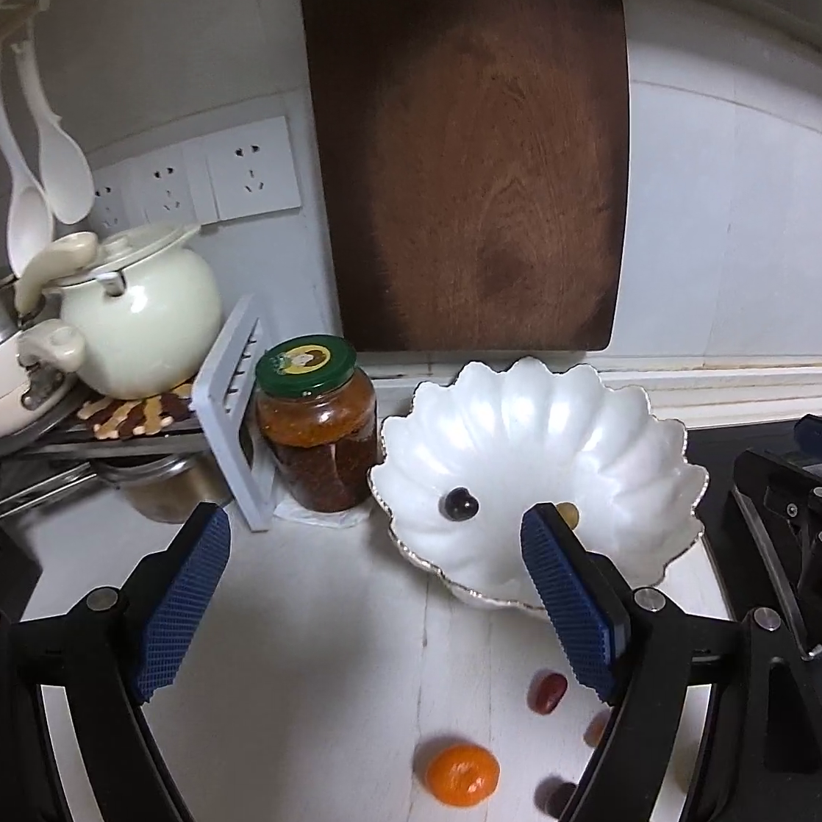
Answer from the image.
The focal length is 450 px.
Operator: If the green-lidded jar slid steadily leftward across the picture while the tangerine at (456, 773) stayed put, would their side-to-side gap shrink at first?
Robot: no
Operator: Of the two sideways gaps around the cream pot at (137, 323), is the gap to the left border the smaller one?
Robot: yes
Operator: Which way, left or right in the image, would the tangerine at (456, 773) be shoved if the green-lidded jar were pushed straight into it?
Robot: right
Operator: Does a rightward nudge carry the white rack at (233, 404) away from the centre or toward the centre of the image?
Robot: toward the centre
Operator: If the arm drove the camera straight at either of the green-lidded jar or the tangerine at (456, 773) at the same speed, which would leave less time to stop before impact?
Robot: the tangerine
